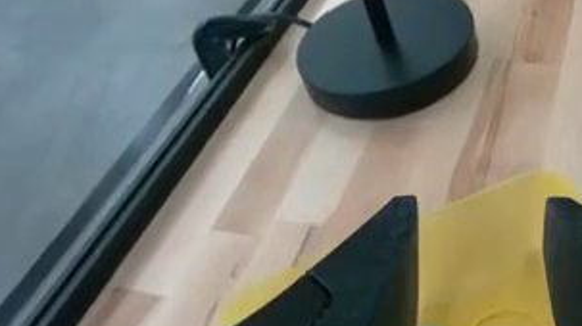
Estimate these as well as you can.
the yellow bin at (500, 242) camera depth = 0.337 meters
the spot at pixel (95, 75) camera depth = 2.492 meters
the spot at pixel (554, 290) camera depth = 0.093 meters
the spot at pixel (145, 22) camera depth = 2.698 meters
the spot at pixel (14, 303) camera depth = 1.776 meters
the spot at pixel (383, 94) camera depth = 0.464 meters
